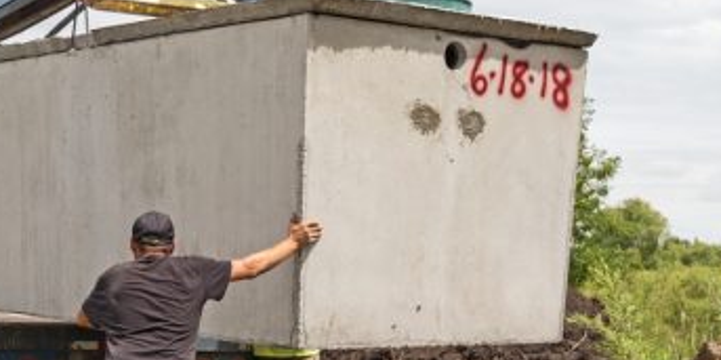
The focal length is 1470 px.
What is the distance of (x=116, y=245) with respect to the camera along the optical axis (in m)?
7.27

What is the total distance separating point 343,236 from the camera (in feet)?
20.4

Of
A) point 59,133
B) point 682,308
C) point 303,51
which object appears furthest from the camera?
point 682,308

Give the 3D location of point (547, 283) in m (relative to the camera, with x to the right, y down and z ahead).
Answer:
(0.88, 0.49, 6.95)

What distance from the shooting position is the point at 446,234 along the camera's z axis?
653 centimetres

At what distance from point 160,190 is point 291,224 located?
109 cm

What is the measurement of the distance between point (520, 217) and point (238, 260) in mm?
1329

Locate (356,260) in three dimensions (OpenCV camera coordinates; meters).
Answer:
(-0.02, 0.34, 6.26)

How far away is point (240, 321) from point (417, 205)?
100 cm

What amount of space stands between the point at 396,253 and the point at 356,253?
0.21 metres

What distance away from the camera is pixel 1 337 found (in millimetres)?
8316

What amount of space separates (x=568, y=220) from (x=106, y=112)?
235cm

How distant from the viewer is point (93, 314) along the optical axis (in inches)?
262

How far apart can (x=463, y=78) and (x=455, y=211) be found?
0.59 meters

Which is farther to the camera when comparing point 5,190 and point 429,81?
point 5,190

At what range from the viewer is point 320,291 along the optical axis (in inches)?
244

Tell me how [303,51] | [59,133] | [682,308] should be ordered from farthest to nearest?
[682,308], [59,133], [303,51]

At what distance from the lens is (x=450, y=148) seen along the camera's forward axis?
6.50 meters

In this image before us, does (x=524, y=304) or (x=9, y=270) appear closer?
(x=524, y=304)

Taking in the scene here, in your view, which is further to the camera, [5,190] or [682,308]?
[682,308]

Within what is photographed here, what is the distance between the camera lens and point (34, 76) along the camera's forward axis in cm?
809

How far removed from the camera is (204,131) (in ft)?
21.8

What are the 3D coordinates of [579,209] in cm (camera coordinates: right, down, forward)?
(317, 43, 2150)
